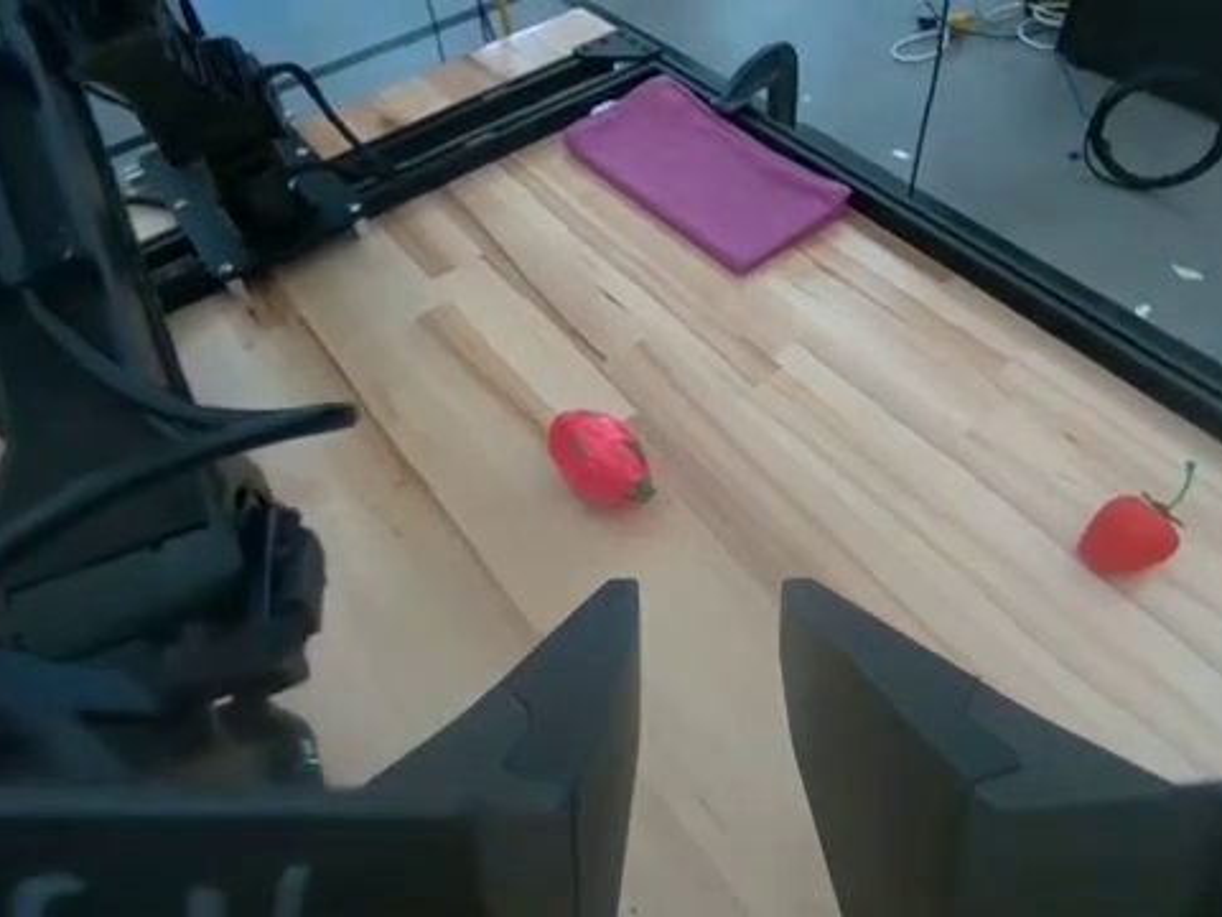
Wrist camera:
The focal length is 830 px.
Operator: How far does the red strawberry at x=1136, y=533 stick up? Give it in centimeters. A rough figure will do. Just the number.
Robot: 3
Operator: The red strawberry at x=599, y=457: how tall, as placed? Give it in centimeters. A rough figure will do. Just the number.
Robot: 4
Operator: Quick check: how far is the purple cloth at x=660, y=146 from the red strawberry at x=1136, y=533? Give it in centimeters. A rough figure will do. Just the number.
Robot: 47
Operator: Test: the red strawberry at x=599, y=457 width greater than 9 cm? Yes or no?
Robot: no
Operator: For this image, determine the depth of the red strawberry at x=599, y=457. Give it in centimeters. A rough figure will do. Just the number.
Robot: 46
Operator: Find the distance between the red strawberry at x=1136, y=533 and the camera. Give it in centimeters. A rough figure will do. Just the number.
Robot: 42
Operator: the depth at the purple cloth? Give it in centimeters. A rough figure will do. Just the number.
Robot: 69
